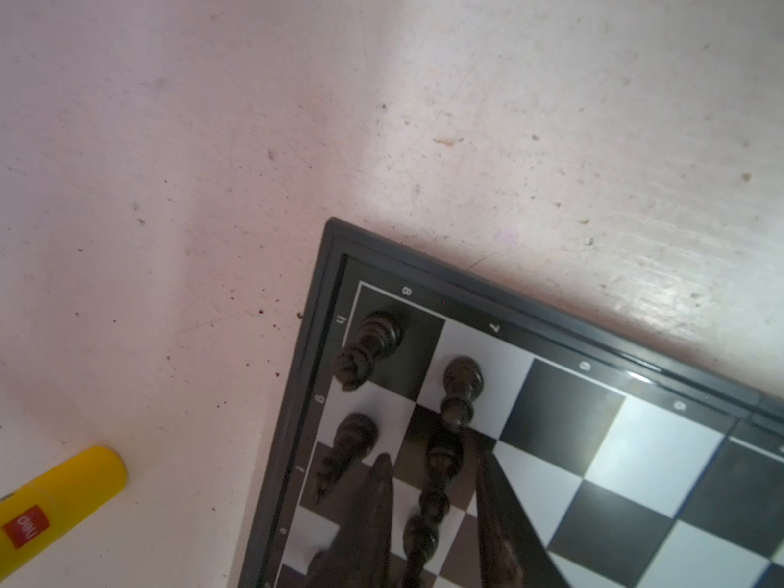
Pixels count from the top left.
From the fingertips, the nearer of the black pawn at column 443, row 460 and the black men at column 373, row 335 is the black pawn.
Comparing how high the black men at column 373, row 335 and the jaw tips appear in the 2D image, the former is higher.
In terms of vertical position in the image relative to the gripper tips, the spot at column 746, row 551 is further down.
